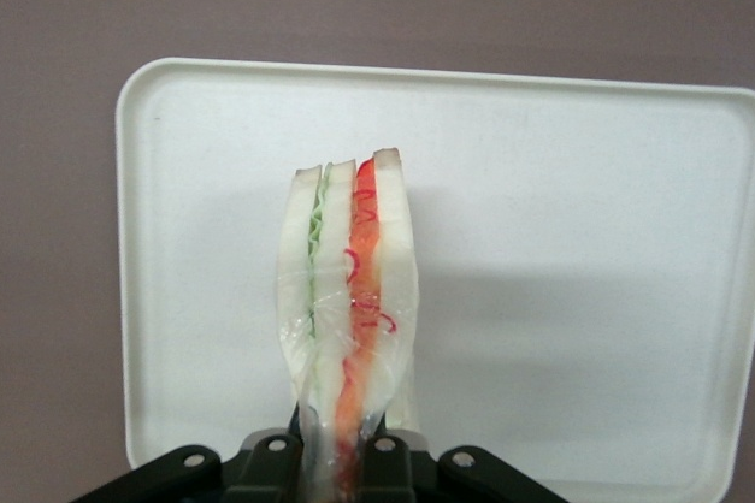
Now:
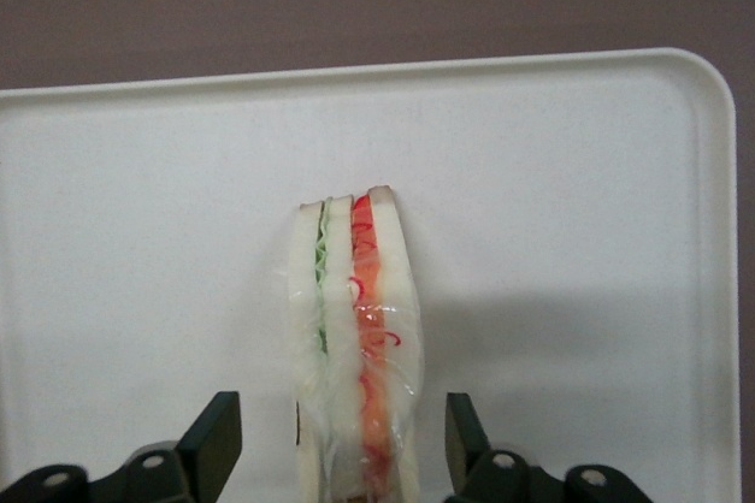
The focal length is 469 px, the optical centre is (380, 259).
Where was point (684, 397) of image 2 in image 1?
[703, 375]
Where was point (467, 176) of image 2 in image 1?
[557, 176]
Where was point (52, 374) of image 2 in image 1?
[186, 304]
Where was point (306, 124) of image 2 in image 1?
[428, 116]
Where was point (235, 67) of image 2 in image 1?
[372, 59]
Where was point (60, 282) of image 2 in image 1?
[201, 227]
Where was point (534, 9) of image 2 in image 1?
[634, 39]
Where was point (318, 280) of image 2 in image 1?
moved
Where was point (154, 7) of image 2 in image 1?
out of view
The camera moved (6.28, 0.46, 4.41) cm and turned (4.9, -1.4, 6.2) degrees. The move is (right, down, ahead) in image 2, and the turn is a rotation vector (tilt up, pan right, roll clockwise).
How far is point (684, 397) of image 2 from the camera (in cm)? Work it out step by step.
Match in image 1: (703, 375)
Lens distortion: small
With the camera's turn undone = (703, 375) rotated by (-4.9, 1.4, -6.2) degrees = (741, 383)
Shift in x = 741 - 684 = 57 px
Pixels from centre = 741 - 380 = 361 px
Depth = (focal length * move right - pixels from centre * move ahead) / shift = (469 * 6.28 - 361 * 4.41) / 57 = (2945.32 - 1592.01) / 57 = 1353.31 / 57 = 23.7 cm
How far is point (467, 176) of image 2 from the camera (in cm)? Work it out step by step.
Match in image 1: (557, 176)
Lens distortion: small
With the camera's turn undone = (557, 176) rotated by (-4.9, 1.4, -6.2) degrees = (560, 197)
Shift in x = 560 - 467 = 93 px
Pixels from centre = 560 - 380 = 180 px
Depth = (focal length * move right - pixels from centre * move ahead) / shift = (469 * 6.28 - 180 * 4.41) / 93 = (2945.32 - 793.8) / 93 = 2151.52 / 93 = 23.1 cm
